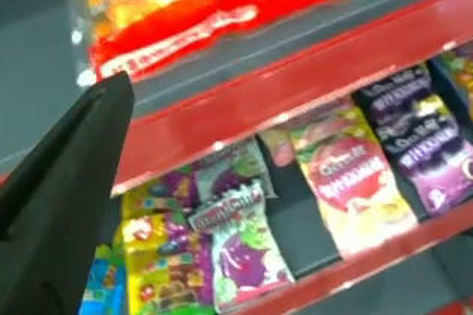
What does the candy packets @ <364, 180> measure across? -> Around 4.4 inches, I'd say.
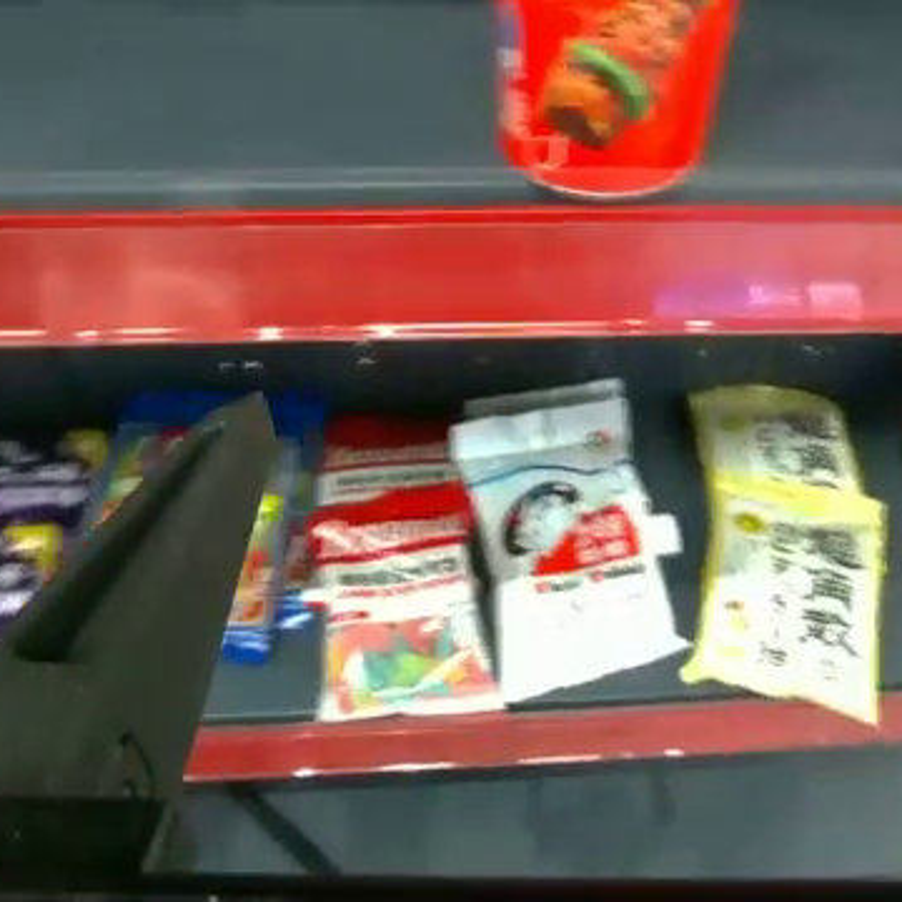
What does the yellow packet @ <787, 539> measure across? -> Around 5.1 inches, I'd say.
